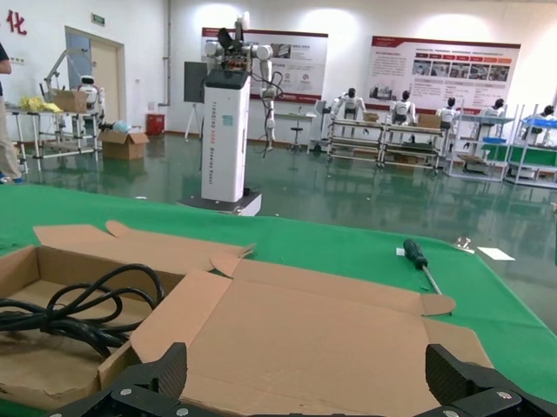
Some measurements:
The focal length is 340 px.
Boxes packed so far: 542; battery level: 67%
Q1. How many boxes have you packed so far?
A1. I have packed 542 boxes so far.

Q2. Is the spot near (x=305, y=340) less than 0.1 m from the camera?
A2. Nope

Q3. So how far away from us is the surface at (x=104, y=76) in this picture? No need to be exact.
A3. 5.9 m

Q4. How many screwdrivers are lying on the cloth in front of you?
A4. One screwdriver

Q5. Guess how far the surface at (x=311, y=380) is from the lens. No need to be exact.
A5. 0.3 m

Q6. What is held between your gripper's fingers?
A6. Nothing, they're open

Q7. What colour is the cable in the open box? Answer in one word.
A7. Black

